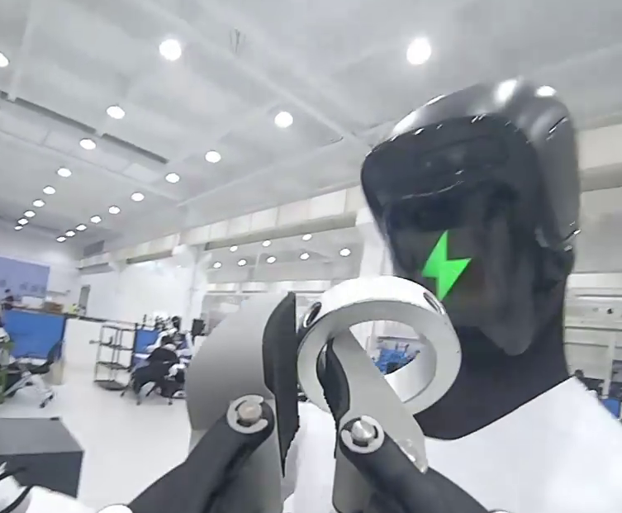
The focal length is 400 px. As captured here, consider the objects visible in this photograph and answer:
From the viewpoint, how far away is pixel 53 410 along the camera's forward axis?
3.849m

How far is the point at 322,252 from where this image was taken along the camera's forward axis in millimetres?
7697

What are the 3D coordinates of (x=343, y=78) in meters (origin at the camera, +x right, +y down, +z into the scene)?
(0.389, -2.136, 5.202)

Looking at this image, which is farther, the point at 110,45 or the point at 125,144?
the point at 125,144

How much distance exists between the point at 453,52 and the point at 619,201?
3.134m

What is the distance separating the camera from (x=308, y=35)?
15.548ft

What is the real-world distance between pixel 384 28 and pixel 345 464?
509.2cm

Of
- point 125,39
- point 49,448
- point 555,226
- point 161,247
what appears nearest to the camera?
point 555,226

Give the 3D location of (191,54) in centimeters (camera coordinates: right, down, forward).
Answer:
(-144.3, -240.3, 515.1)

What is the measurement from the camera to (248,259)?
7980 mm

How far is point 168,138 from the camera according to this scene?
265.39 inches

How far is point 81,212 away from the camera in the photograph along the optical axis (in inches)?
305.61

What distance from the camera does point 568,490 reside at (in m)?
0.235

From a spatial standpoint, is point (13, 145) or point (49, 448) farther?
point (13, 145)

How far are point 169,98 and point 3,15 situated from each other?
2.035 m

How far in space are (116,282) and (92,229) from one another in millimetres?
1516

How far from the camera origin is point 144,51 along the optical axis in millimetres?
5184

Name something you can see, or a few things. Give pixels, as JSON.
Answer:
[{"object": "large metal ring", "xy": [383, 341]}]
